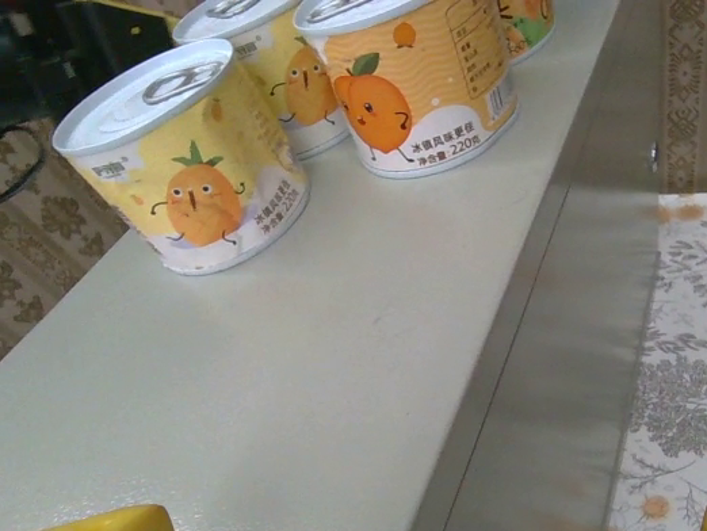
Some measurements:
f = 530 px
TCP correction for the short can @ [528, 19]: Right 0.045 m / up 0.097 m.
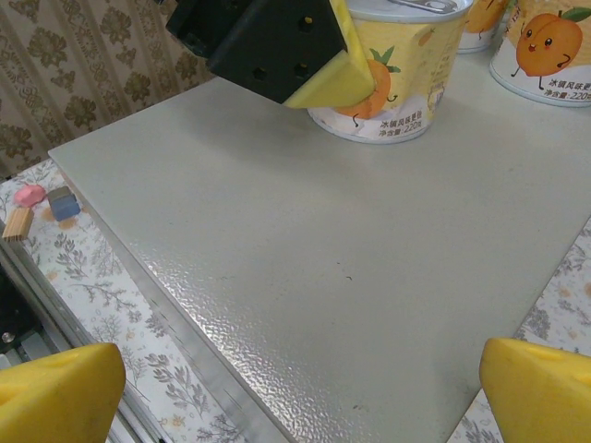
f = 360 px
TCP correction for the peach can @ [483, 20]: Right 0.125 m / up 0.093 m.
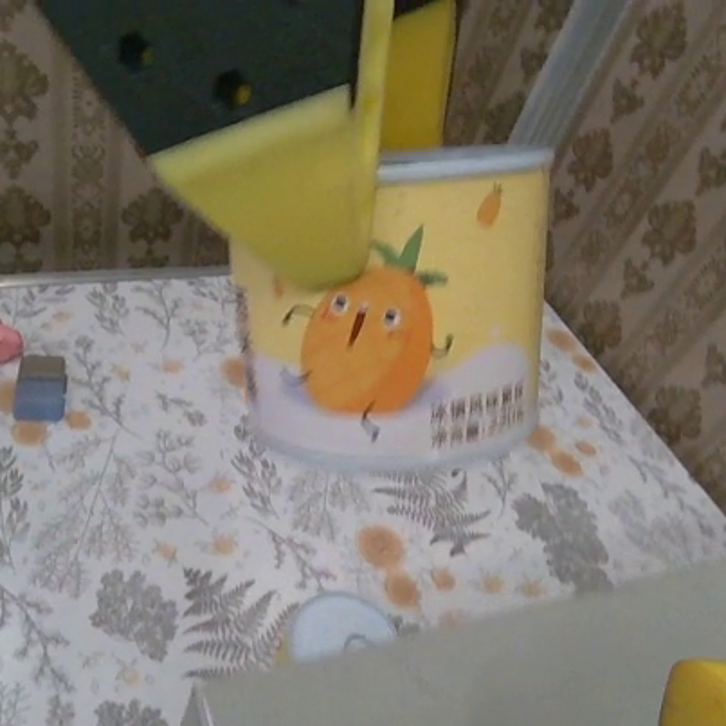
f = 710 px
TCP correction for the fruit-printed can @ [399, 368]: Right 0.018 m / up 0.022 m.
